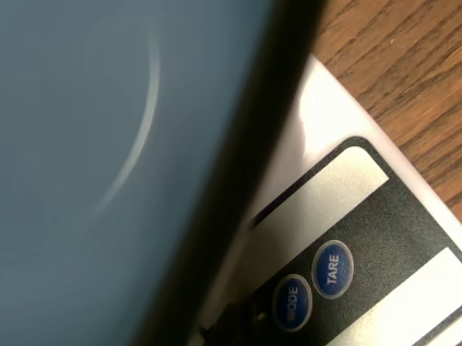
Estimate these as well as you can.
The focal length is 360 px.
1. how wide the TARE button at (333,263) is? I need it in cm. Tell me briefly.
From the image, the width of the TARE button at (333,263) is estimated at 1.1 centimetres.
2. What's the span of the TARE button at (333,263) along its longest direction? I need it in cm. Tell me briefly.
Taking its longest dimension, the TARE button at (333,263) measures about 1.6 centimetres.
